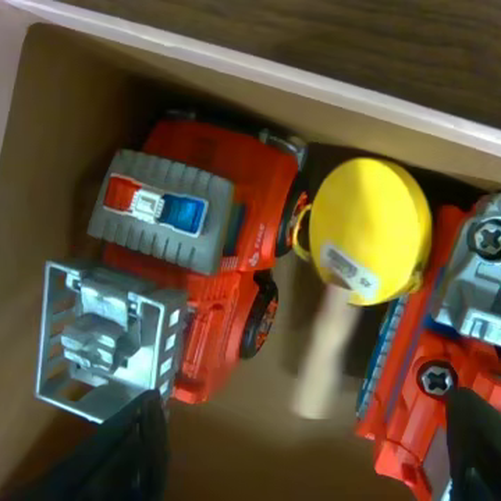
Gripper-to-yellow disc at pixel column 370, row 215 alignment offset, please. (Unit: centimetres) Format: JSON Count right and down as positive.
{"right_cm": 2.7, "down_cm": -1.5}
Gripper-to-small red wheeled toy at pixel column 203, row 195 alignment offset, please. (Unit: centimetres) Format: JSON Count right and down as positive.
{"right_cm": -2.6, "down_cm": -3.2}
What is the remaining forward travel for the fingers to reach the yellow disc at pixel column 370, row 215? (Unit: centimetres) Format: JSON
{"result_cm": 7.9}
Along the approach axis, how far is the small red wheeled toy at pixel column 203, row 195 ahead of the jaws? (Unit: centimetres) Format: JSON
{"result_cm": 5.1}
